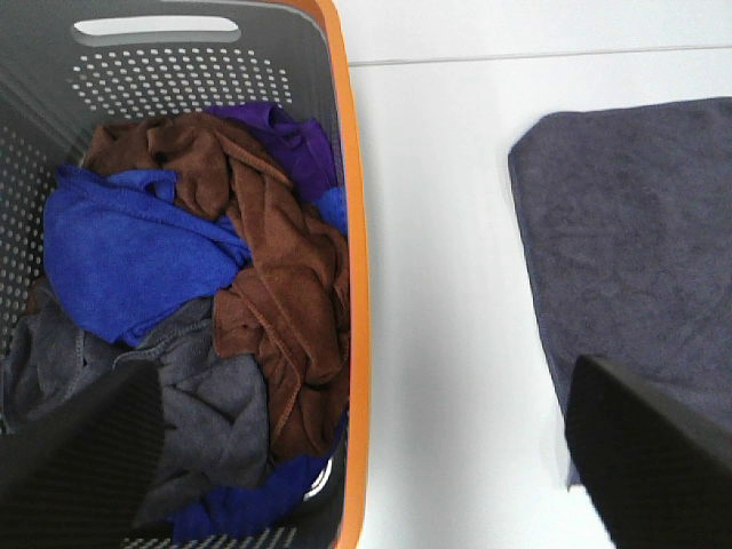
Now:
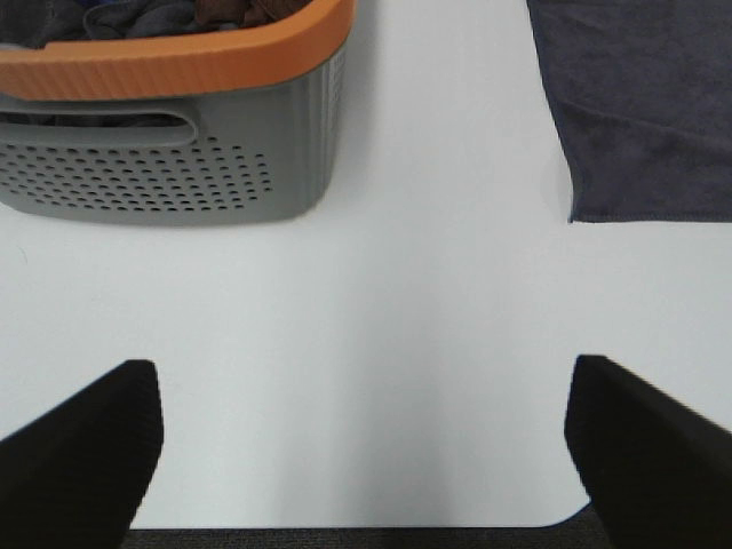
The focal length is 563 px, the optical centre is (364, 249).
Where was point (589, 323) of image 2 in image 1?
out of view
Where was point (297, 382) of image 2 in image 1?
out of view
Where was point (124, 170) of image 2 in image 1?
out of view
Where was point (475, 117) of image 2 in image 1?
[477, 377]
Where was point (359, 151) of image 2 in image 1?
[373, 424]
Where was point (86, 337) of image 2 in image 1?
out of view
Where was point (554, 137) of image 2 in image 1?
[551, 394]
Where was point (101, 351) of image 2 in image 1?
out of view
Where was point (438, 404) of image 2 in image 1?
out of view
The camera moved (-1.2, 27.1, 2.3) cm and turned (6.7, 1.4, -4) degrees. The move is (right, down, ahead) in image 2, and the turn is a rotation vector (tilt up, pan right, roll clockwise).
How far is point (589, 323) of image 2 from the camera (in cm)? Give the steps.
Match in image 1: out of view, so can't triangulate
Estimated depth ≈ 37.7 cm
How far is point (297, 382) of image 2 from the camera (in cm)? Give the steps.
Match in image 1: out of view, so can't triangulate
Estimated depth ≈ 35.4 cm
